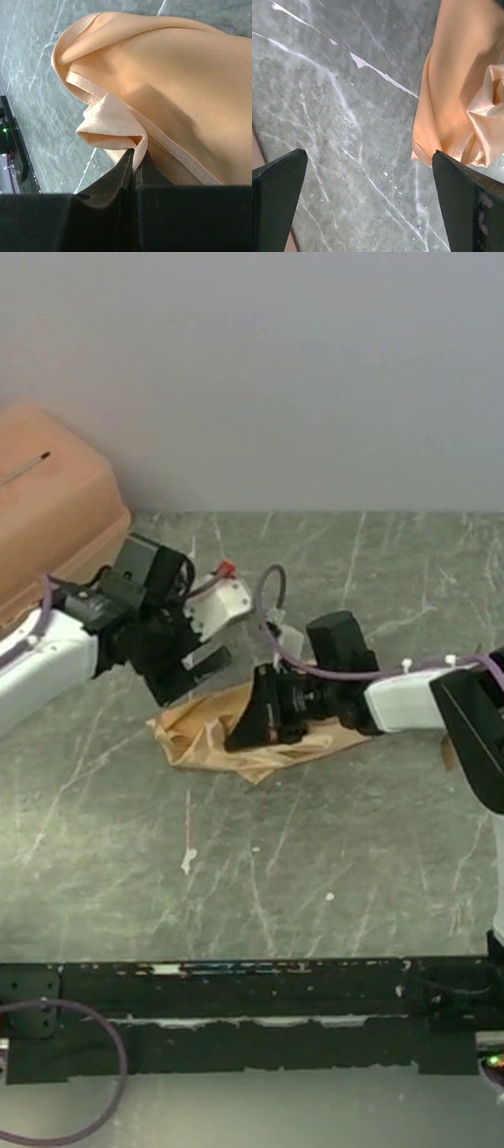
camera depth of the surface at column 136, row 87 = 14.9 cm
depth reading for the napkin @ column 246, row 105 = 8.8 cm
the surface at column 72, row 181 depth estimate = 27.7 cm
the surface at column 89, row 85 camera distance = 16.1 cm
